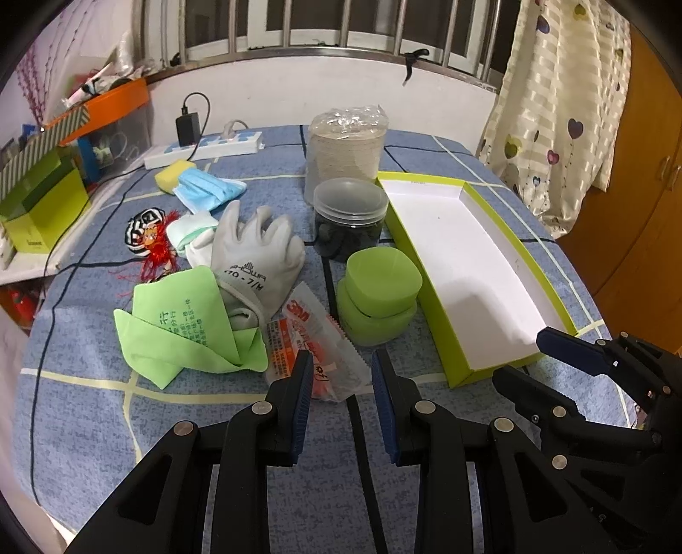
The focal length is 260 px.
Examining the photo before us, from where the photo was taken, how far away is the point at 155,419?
0.138m

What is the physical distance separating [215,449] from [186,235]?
0.225 meters

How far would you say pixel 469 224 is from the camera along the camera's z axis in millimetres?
324

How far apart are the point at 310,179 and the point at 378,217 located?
0.114 m

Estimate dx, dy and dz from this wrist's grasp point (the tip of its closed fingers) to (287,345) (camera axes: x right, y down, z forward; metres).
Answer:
(-0.035, 0.002, 0.039)

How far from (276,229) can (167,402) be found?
0.574 feet

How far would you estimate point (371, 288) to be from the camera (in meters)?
0.162

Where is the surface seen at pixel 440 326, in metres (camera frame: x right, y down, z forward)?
(0.077, 0.029, 0.192)

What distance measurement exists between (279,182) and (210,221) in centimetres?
14.6

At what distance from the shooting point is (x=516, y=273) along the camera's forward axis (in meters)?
0.267

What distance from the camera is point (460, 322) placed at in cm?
21.9

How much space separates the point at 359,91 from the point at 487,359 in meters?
0.675

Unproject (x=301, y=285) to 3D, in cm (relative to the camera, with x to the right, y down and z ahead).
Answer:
(-2.7, -0.3, 18.5)

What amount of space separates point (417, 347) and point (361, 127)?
0.745 ft

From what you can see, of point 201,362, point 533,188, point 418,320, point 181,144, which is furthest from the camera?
point 533,188

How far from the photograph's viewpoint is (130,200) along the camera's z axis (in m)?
0.315

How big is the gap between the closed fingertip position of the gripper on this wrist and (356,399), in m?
0.055

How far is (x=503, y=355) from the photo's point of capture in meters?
0.198

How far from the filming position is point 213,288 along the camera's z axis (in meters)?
0.164

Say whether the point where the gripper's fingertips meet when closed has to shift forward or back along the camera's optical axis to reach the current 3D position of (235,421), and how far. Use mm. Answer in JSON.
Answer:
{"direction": "back", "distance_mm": 62}

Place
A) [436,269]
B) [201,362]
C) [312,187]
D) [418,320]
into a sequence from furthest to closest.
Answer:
1. [312,187]
2. [436,269]
3. [418,320]
4. [201,362]

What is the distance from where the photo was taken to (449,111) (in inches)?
22.99

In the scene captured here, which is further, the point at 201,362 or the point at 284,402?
the point at 201,362

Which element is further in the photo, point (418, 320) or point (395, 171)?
point (395, 171)

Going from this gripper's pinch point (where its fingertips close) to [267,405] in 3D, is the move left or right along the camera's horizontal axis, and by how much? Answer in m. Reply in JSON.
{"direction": "left", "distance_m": 0.023}

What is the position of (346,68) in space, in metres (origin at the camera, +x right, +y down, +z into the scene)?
(0.015, -0.557, 0.489)
